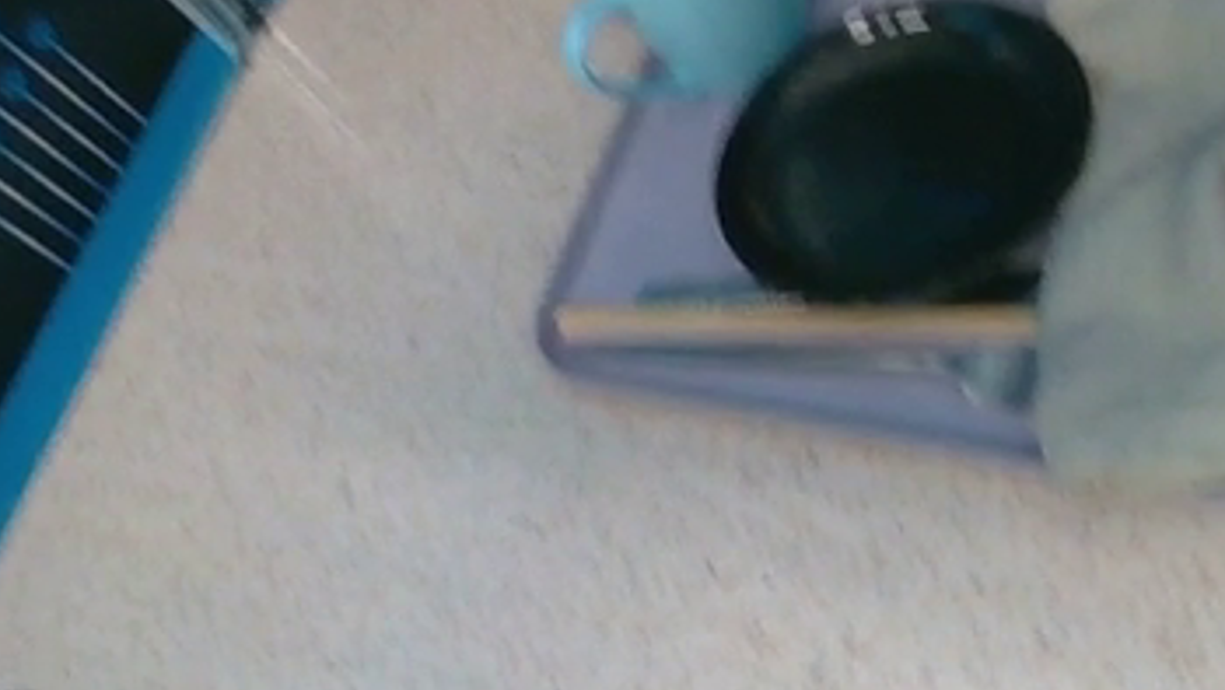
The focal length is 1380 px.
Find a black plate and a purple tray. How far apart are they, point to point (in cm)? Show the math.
Black plate: at (911, 145), depth ≈ 55.2 cm
Purple tray: at (645, 225), depth ≈ 61.5 cm
Gap in the image plane ≈ 10.3 cm
Depth gap = 61.5 − 55.2 = 6.3 cm
Straight-line distance = √(gap in the image plane² + depth gap²) = √(10.3² + 6.3²) = 12.1 cm
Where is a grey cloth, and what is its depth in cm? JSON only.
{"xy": [1205, 5], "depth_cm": 49.2}
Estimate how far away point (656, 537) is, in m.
0.541
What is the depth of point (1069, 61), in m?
0.521
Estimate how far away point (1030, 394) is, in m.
0.479
